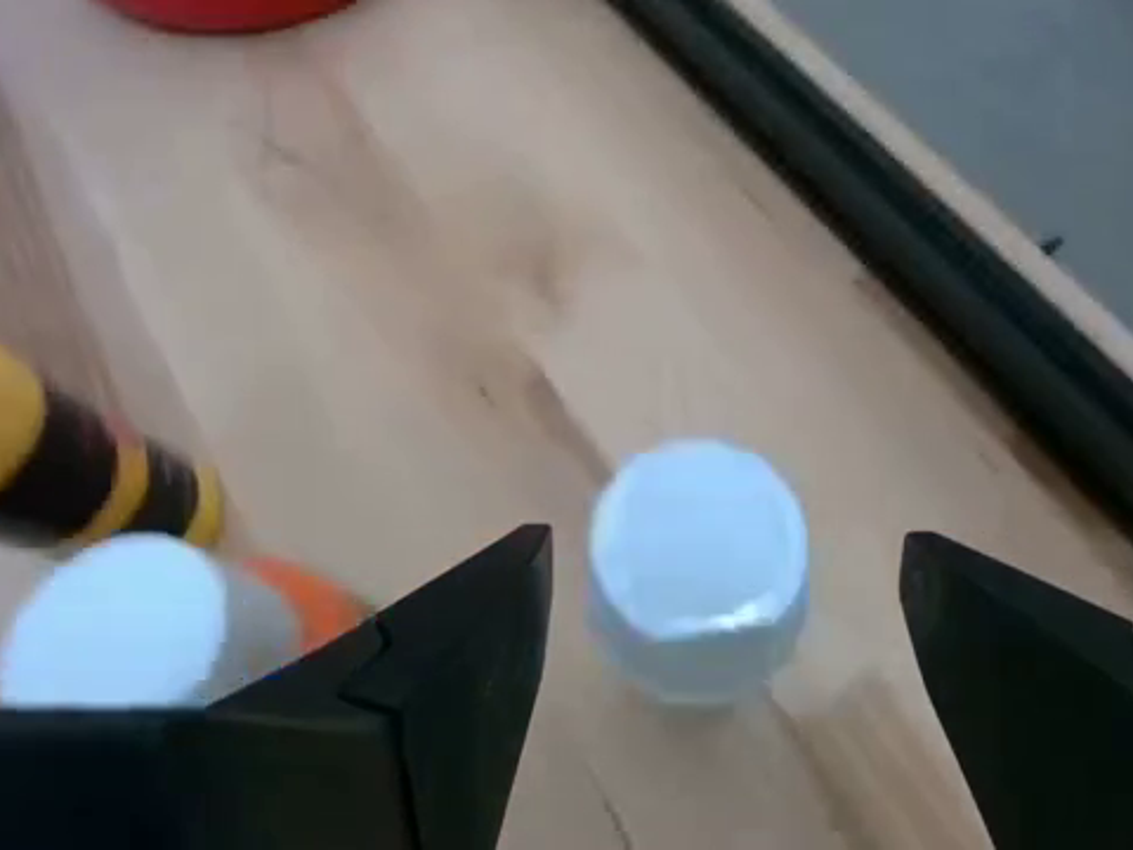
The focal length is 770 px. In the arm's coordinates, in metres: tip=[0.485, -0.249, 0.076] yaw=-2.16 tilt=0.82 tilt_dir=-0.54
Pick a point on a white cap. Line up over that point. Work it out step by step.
White cap: pixel (147, 629)
Where the gripper would land: (734, 560)
Offset right in the image ≈ -0.070 m
Offset up in the image ≈ -0.013 m
Image right, in the arm's axes = (cos(yaw), sin(yaw)) = (cos(-2.16), sin(-2.16)) = (-0.556, -0.831)
Image up, in the arm's axes = (-sin(yaw), cos(yaw)) = (0.831, -0.556)
Move = offset right × image right + offset up × image up = -0.070 × (-0.556, -0.831) + (-0.013) × (0.831, -0.556) = (0.028, 0.065) m
Goal = tip + move = (0.485, -0.249) + (0.028, 0.065) = (0.513, -0.184) m
Length of the move = √(0.028² + 0.065²) = 0.071 m
Lined up before the move (within 0.02 m)? 0.071 ≥ 0.02, so no
